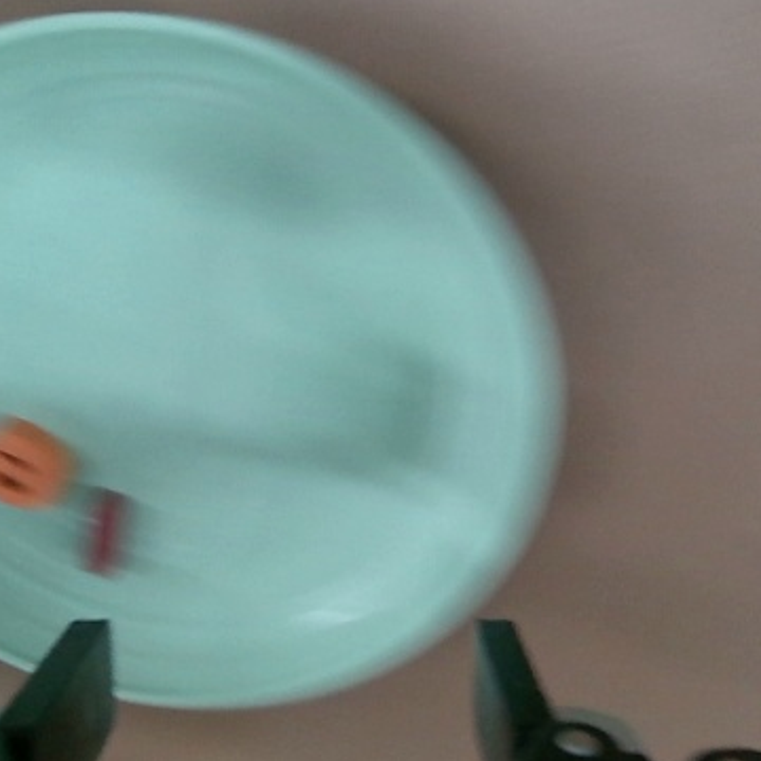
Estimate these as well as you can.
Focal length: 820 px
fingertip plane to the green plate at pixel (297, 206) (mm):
48
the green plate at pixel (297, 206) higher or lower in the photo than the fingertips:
higher
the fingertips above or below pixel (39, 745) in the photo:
above
